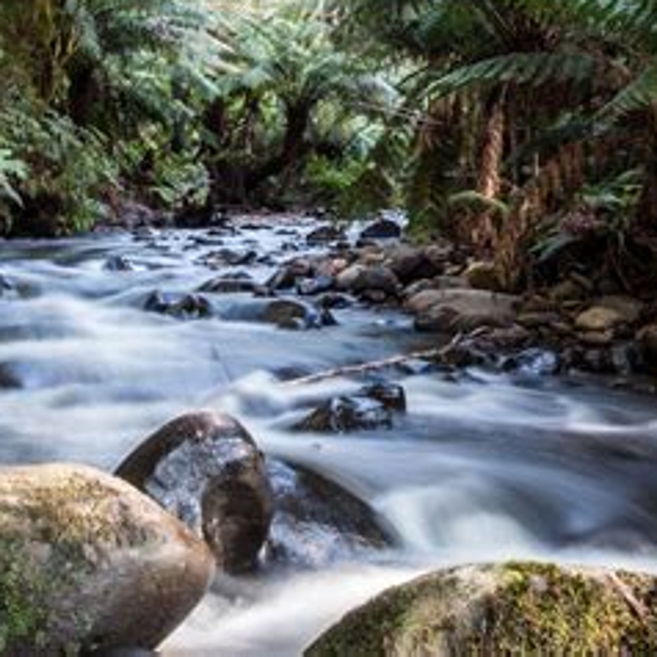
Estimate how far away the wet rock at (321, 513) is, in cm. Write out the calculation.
Opposite edges: (267, 540), (395, 540)
Actual size ≈ 34.4 cm
Size in the image = 395 - 267 = 128 px
Focal length ≈ 1160 px
Distance = focal length · actual size / size in the image = 1160 · 34.4 / 128 = 311.8 cm
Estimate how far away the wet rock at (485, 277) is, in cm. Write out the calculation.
Opposite edges: (463, 276), (500, 276)
Actual size ≈ 22.4 cm
Size in the image = 500 - 463 = 37 px
Distance = focal length · actual size / size in the image = 1160 · 22.4 / 37 = 702.3 cm
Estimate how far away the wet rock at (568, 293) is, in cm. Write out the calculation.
Opposite edges: (547, 292), (586, 292)
Actual size ≈ 21.5 cm
Size in the image = 586 - 547 = 39 px
Distance = focal length · actual size / size in the image = 1160 · 21.5 / 39 = 639.5 cm
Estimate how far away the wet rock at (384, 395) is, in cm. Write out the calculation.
Opposite edges: (362, 388), (406, 401)
Actual size ≈ 18.4 cm
Size in the image = √((406 - 362)² + (401 - 388)²) = 46 px
Distance = focal length · actual size / size in the image = 1160 · 18.4 / 46 = 464.0 cm
